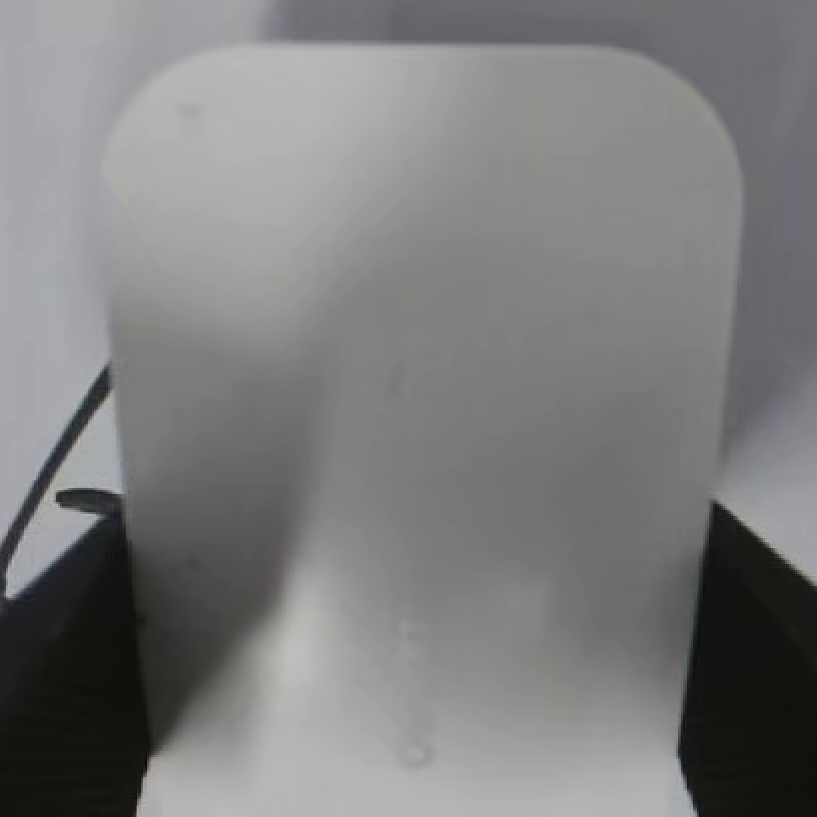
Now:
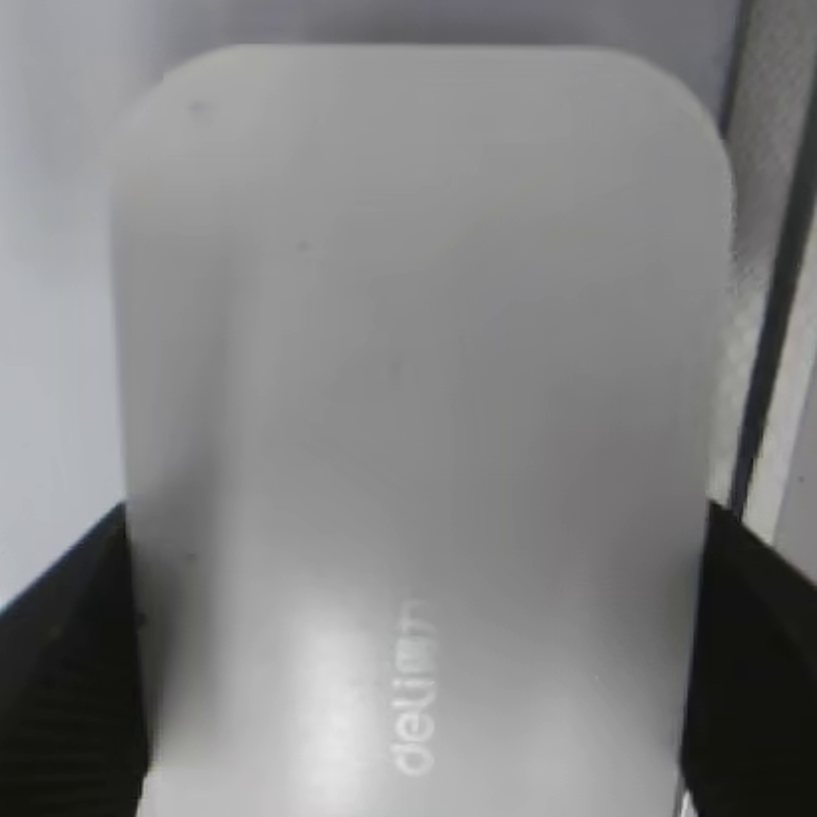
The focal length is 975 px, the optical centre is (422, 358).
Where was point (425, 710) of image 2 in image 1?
moved
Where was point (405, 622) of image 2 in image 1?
moved
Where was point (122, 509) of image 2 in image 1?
on the gripper
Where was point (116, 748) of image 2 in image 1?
on the gripper
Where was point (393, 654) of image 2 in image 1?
moved
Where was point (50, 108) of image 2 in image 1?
out of view
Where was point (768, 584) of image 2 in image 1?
on the gripper
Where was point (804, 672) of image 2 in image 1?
on the gripper
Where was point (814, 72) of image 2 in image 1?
out of view
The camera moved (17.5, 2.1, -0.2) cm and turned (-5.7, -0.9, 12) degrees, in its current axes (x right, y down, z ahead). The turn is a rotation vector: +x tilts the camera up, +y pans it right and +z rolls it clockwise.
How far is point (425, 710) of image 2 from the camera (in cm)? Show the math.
In image 1: it moved, so can't triangulate
Depth by eye ≈ 10.4 cm
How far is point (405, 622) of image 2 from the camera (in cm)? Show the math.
In image 1: it moved, so can't triangulate
Depth by eye ≈ 10.1 cm
